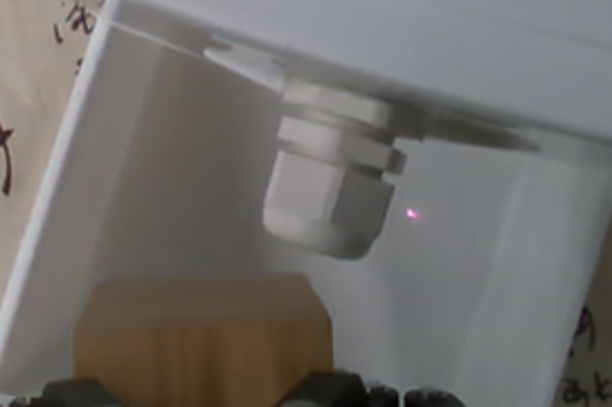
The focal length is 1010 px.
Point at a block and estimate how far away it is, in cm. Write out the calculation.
Position in the image: (201, 345)
Edges: (74, 357), (330, 347)
Size in pixels = √((330 - 74)² + (357 - 347)²) = 256 px
Actual size ≈ 3.8 cm
Depth = focal length × actual size / size in pixels = 1010 × 3.8 / 256 = 15.0 cm
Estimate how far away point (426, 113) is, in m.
0.210
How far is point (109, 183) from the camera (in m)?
0.372
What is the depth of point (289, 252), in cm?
36.8
